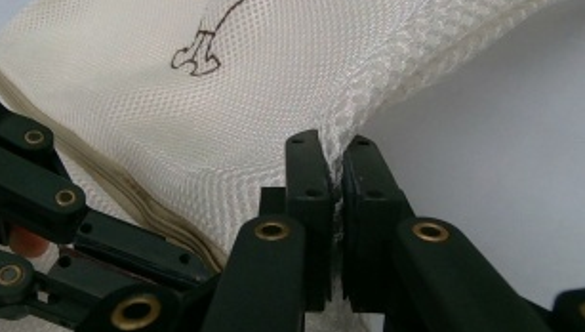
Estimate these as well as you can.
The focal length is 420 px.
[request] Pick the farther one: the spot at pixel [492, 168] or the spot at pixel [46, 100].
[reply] The spot at pixel [46, 100].
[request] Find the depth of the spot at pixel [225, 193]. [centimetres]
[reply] 15.8 cm.
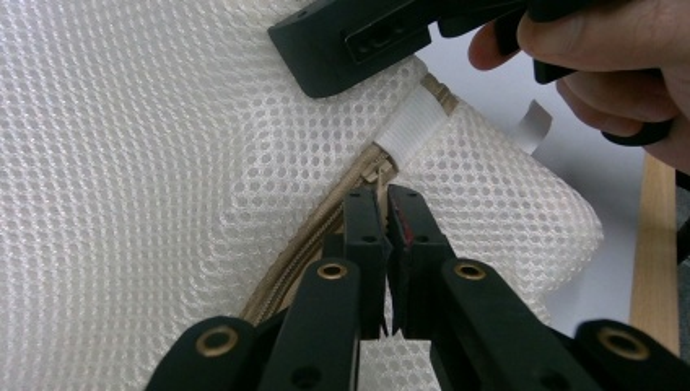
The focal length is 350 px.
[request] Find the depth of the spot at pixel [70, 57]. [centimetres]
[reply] 13.8 cm.
